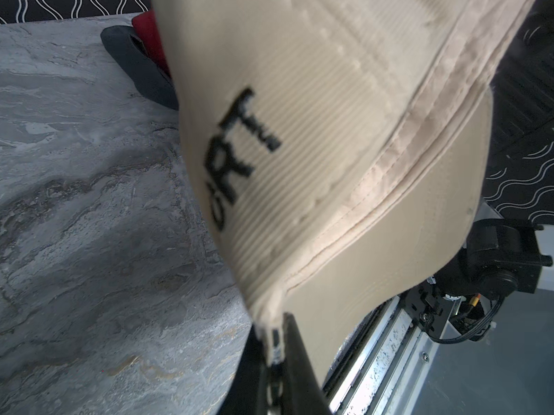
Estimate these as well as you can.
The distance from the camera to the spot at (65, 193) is 29.2 cm.
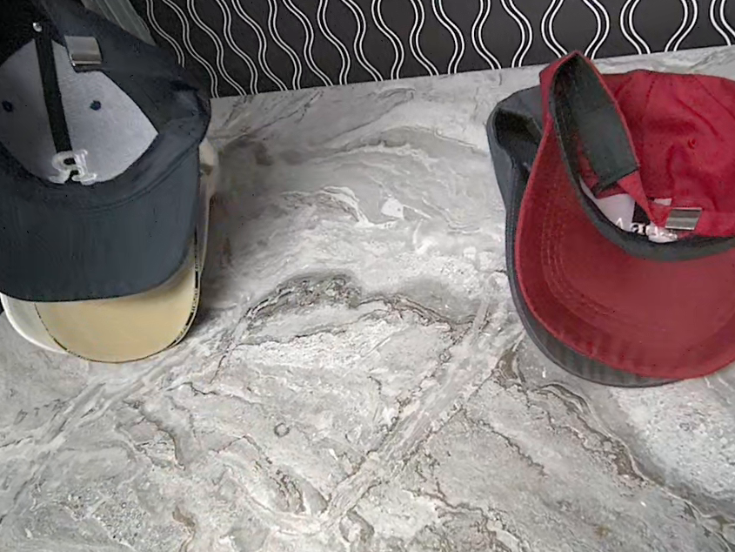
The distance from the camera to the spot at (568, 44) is 65.8 cm.
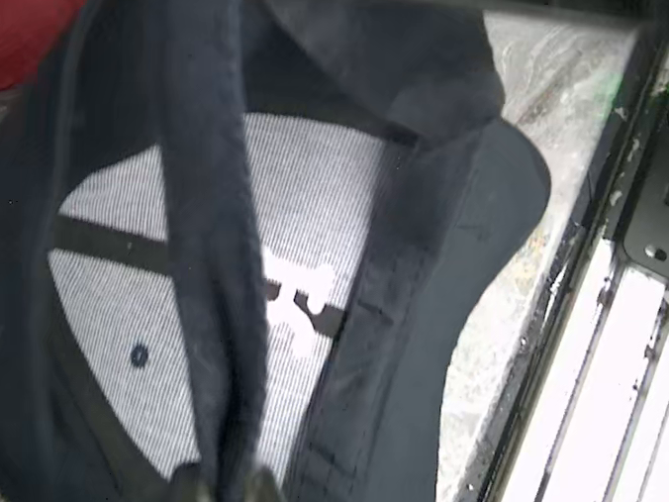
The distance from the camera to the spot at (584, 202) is 42.2 cm.
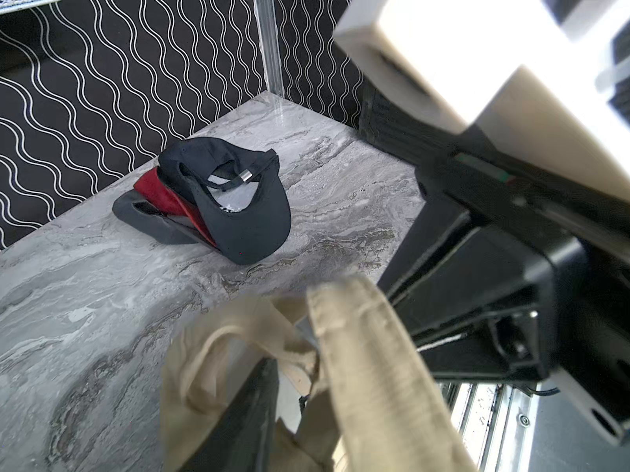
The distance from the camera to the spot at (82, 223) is 51.4 cm.
